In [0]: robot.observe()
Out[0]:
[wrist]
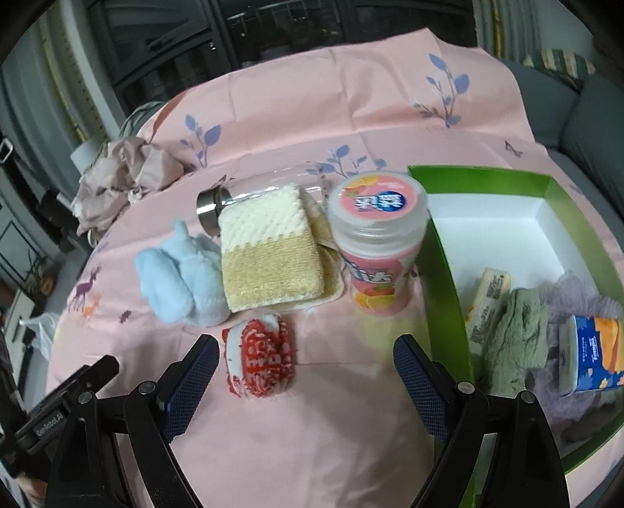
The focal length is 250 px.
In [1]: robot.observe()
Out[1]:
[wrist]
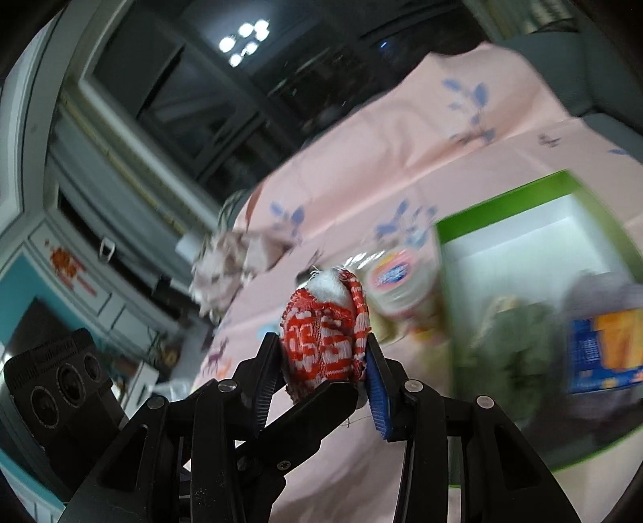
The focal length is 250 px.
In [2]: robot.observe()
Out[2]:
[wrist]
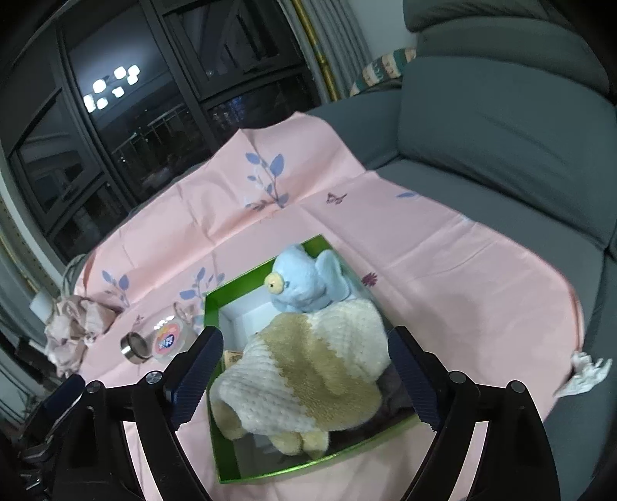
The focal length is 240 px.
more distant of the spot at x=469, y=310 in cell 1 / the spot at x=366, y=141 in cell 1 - the spot at x=366, y=141 in cell 1
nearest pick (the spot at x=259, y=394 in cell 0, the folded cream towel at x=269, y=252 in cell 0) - the spot at x=259, y=394 in cell 0
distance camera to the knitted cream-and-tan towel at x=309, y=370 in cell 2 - 172 mm
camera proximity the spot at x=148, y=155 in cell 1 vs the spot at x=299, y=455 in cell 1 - the spot at x=299, y=455 in cell 1
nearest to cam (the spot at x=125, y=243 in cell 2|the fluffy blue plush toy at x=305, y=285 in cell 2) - the fluffy blue plush toy at x=305, y=285 in cell 2
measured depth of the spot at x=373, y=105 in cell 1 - 508 mm
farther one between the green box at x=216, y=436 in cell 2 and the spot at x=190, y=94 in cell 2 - the spot at x=190, y=94 in cell 2
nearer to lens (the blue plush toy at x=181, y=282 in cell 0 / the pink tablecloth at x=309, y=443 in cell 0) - the pink tablecloth
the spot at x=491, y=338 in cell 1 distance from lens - 157 mm
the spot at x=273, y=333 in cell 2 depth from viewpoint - 200 mm
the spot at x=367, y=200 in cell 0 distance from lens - 139 mm
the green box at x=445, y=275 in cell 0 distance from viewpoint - 132 mm
